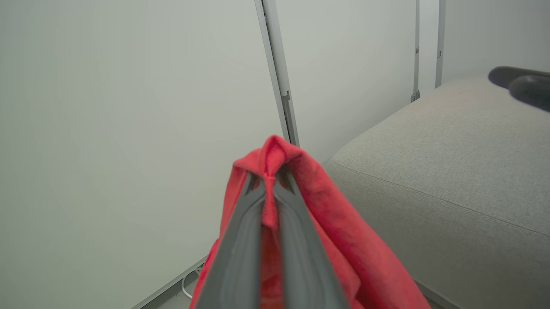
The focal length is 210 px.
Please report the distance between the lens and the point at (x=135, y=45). 489 millimeters
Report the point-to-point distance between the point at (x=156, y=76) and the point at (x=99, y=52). 122 millimeters
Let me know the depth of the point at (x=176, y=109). 572 millimeters
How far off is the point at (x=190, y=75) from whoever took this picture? 576 millimeters
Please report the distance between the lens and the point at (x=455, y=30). 1130 millimeters
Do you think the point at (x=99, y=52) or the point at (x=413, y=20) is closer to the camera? the point at (x=99, y=52)
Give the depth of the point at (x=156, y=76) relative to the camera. 527 millimeters
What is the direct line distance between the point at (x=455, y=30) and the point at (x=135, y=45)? 1543 millimeters
